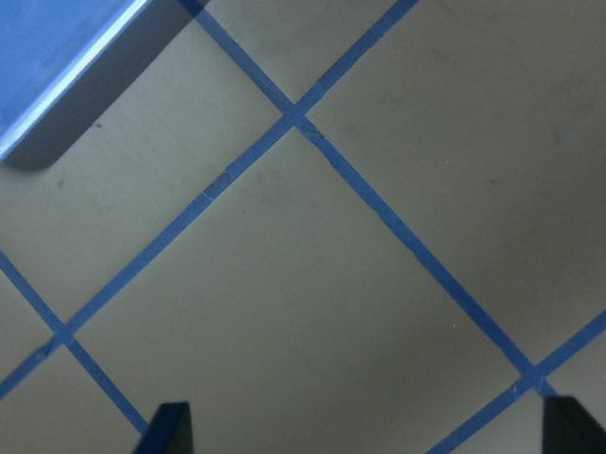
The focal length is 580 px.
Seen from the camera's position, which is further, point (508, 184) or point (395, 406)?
point (395, 406)

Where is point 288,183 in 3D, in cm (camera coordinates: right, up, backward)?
(-1.0, 3.0, -40.1)

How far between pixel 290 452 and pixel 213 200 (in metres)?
0.189

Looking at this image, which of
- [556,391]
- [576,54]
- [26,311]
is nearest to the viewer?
[576,54]

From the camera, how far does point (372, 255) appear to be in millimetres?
395

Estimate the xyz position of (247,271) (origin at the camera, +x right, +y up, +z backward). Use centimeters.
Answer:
(-4.0, -3.2, -41.3)

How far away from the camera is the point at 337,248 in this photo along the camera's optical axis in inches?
15.70

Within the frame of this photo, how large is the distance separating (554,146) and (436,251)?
10.2 centimetres

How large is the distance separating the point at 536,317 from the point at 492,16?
0.652 feet

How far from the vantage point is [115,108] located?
1.372ft

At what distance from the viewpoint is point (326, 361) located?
0.409 m

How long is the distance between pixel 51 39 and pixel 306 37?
0.188 metres

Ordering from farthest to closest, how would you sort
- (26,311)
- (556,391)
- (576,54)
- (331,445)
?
(26,311) > (331,445) > (556,391) > (576,54)

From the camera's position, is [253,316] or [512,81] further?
[253,316]

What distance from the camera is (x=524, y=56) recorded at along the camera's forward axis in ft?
1.192

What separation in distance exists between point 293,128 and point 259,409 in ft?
0.665

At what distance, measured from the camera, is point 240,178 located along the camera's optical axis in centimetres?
40.7

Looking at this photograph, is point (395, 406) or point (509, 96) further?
point (395, 406)

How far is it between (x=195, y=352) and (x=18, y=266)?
0.153m

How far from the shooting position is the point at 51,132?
0.429 meters

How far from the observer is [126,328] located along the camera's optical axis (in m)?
0.435

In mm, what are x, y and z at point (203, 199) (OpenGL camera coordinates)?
(-71, 20, -413)

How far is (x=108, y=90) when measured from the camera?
417 mm
